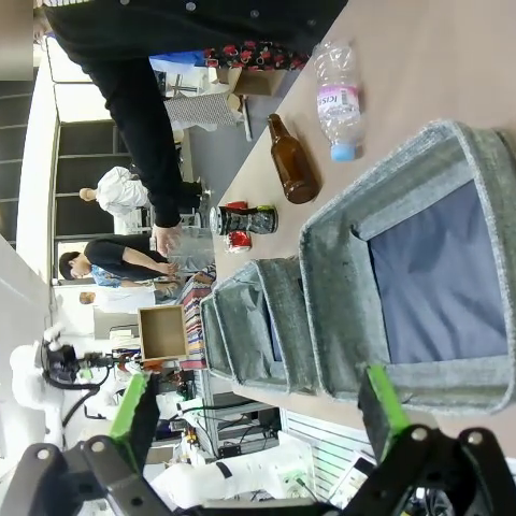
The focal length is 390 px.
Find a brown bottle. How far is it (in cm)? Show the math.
Position in the image: (295, 171)
Endpoints: (274, 163), (305, 153)
Size in pixels = √((305 − 274)² + (163 − 153)²) = 33 px
Real size ≈ 5.4 cm
Distance = focal length × real size ÷ size in pixels = 390 × 5.4 ÷ 33 = 63.8 cm
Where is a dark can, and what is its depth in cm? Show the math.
Position in the image: (258, 219)
Endpoints: (210, 220), (277, 220)
Size in pixels = 277 − 210 = 67 px
Real size ≈ 13.6 cm
Distance = focal length × real size ÷ size in pixels = 390 × 13.6 ÷ 67 = 79.2 cm
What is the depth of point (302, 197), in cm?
61.6
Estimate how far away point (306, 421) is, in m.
1.014
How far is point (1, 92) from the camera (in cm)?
430.1
